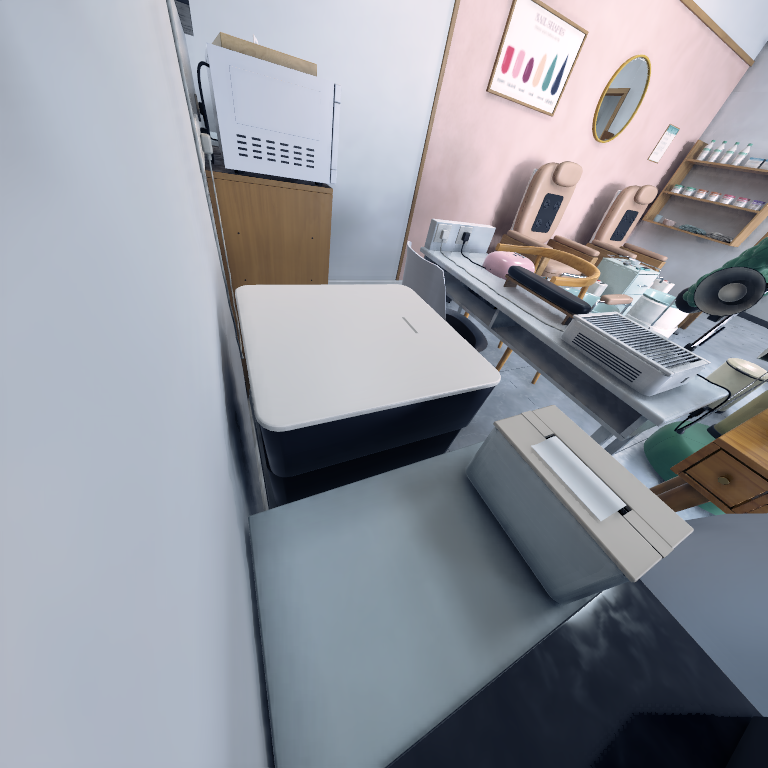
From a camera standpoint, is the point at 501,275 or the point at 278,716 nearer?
the point at 278,716

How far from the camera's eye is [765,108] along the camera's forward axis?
2769mm

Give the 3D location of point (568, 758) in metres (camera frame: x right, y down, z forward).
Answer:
(0.132, 0.268, 0.201)

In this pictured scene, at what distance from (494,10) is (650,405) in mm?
2605

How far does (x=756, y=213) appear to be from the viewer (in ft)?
9.450

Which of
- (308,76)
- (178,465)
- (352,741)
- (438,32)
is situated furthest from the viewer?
(438,32)

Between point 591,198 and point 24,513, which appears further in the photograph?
point 591,198

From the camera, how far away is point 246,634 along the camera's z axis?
0.624ft

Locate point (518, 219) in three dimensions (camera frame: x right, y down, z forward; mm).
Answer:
(1220, -1492, 2543)

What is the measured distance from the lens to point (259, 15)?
55.56 inches

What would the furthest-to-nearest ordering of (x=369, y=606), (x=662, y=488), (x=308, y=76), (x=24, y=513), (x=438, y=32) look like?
(x=438, y=32), (x=662, y=488), (x=308, y=76), (x=369, y=606), (x=24, y=513)

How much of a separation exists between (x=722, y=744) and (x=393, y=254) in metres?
2.782

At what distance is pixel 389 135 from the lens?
1964 millimetres

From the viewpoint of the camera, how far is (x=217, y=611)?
4.93 inches

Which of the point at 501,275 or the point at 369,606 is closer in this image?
the point at 369,606

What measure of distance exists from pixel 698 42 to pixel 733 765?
4646 millimetres

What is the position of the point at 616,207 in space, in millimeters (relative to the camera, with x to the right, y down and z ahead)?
(2445, -1856, 2949)

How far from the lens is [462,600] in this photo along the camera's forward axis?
0.264 meters

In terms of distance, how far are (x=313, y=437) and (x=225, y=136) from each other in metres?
0.877

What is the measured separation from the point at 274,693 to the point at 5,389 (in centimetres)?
27.7

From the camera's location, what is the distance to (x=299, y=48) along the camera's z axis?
1.536 metres

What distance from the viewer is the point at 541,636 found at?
25.4cm

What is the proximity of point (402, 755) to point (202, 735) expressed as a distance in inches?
7.52
